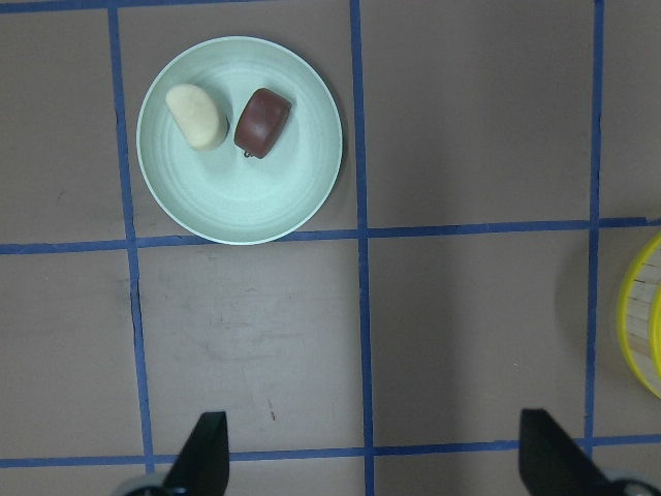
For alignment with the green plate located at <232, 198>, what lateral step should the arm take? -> 117 mm to the left
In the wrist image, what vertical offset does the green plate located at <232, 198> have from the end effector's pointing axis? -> 74 mm up
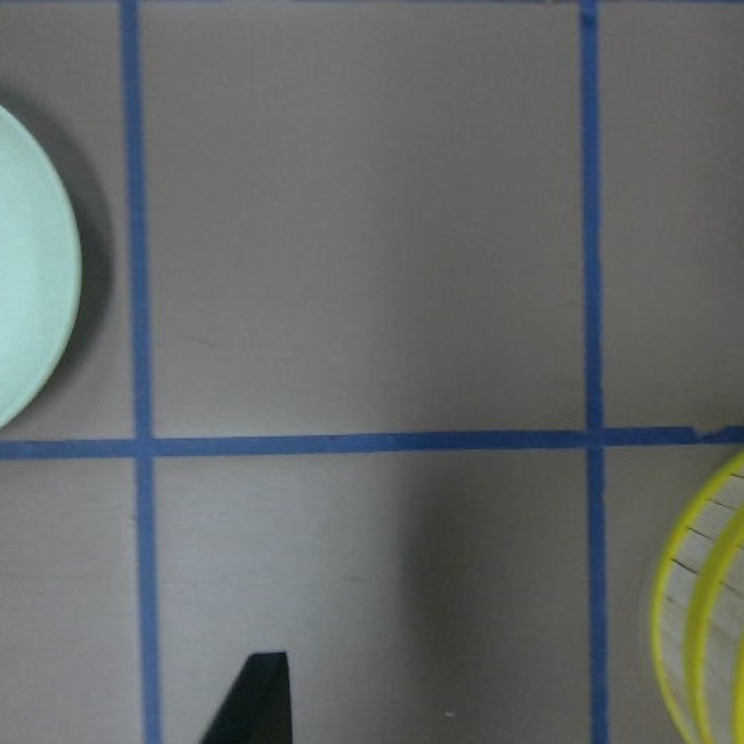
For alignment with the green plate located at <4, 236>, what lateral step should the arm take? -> 252 mm to the left
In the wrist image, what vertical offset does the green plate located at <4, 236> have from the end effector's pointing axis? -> 116 mm up
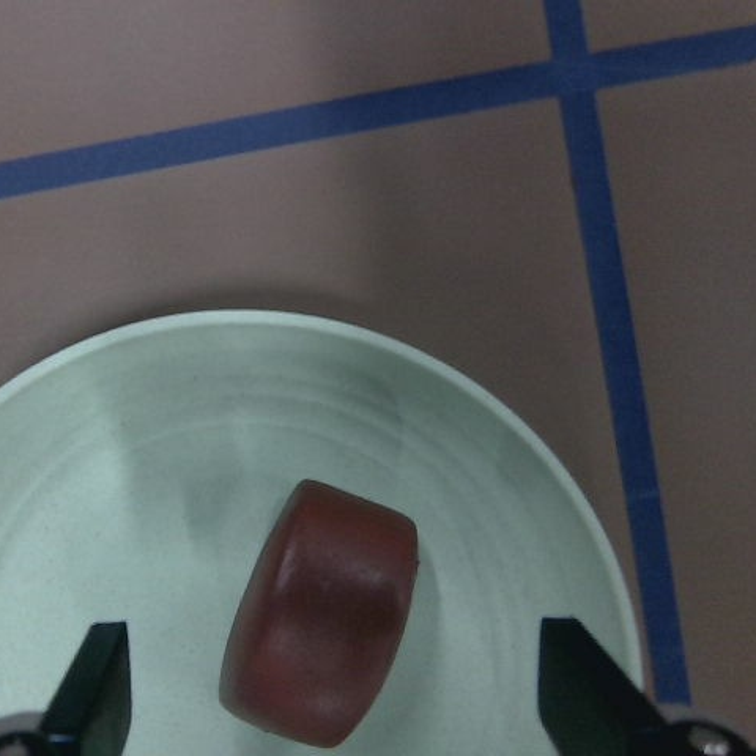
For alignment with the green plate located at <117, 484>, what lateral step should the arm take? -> 55 mm to the left
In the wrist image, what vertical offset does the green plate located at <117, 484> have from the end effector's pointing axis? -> 25 mm up
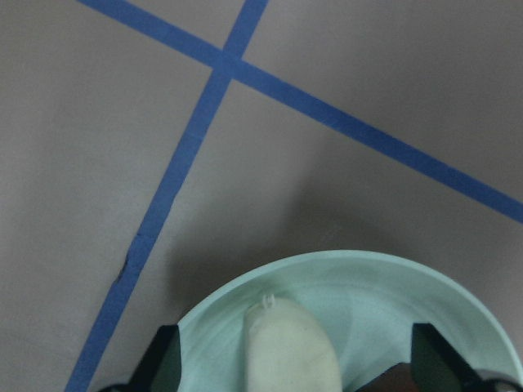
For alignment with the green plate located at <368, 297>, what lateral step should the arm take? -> 41 mm to the right
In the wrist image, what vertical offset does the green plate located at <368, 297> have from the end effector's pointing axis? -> 3 mm up
